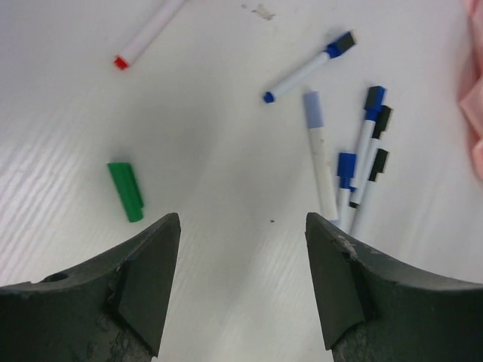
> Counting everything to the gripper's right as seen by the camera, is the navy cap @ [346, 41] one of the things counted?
Yes
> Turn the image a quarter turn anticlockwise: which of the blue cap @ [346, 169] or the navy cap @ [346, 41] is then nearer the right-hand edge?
The blue cap
